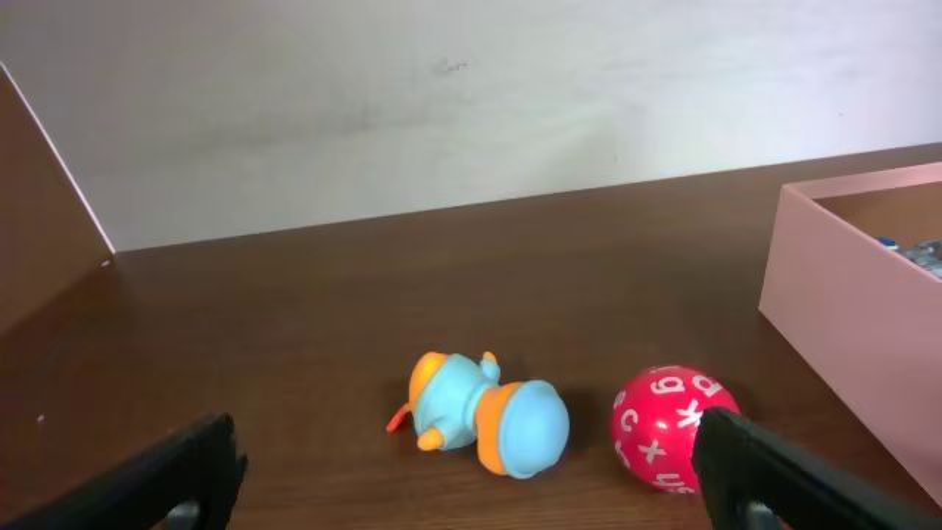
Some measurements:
left/right shift for the box at x=851, y=299 = 0.209 m to the right
axial distance tip to the red ball at x=663, y=402 = 0.109 m
fingertip-to-red ball at x=663, y=402 lateral offset = 0.093 m to the right
TCP approach offset of the box at x=851, y=299 = 0.156 m
